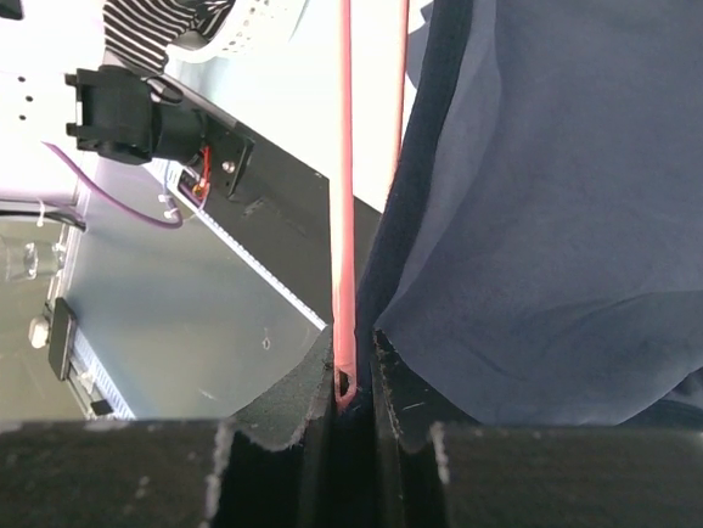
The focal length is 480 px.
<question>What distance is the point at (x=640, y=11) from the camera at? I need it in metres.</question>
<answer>0.247 m or so.</answer>
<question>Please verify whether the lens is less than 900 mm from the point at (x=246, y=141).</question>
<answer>yes</answer>
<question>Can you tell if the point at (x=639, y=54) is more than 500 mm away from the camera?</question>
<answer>no</answer>
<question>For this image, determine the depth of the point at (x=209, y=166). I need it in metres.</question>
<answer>It's about 0.572 m away.</answer>
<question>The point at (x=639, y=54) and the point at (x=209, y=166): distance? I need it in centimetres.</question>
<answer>About 45.6 cm.</answer>
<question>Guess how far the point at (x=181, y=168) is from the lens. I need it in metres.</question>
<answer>About 0.615 m from the camera.</answer>
